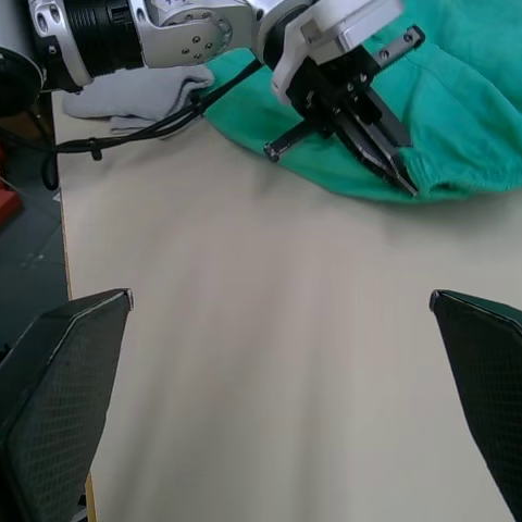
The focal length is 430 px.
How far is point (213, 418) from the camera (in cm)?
22.1
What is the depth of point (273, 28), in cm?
27.5
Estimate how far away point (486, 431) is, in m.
0.08
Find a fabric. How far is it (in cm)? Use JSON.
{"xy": [137, 97], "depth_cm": 39.7}
